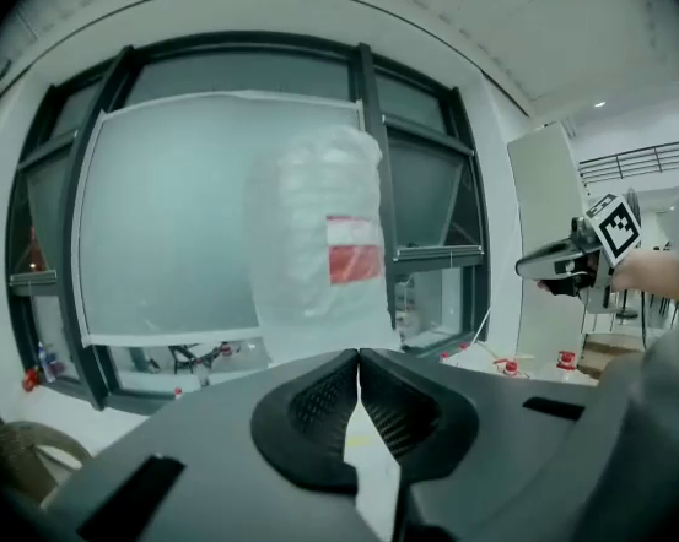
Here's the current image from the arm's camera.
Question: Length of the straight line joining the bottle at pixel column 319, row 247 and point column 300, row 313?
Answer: Best guess: 10.0 centimetres.

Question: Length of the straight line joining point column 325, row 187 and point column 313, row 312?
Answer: Best guess: 18.3 centimetres.

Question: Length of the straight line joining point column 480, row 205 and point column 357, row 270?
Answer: Best guess: 144.8 centimetres.

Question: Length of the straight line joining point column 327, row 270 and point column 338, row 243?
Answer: Best guess: 4.1 centimetres.

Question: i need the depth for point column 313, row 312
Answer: 26.6 centimetres or so.

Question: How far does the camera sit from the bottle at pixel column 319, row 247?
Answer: Close to 25.5 centimetres.

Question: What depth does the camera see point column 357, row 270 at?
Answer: Roughly 27.9 centimetres.

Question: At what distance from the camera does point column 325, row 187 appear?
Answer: About 25.2 centimetres from the camera.

